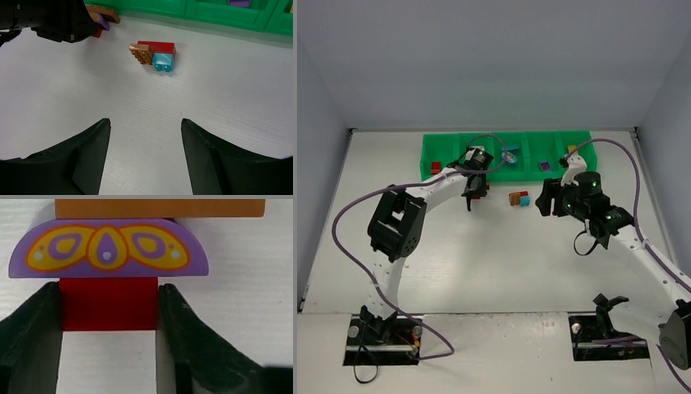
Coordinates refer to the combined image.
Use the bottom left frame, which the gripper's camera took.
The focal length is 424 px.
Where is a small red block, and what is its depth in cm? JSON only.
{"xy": [108, 306], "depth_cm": 13.6}
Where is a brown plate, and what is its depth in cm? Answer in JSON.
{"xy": [159, 199], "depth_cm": 12.4}
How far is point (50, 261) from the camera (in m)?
0.130
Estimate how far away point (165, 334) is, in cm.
10.1
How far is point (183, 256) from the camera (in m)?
0.129
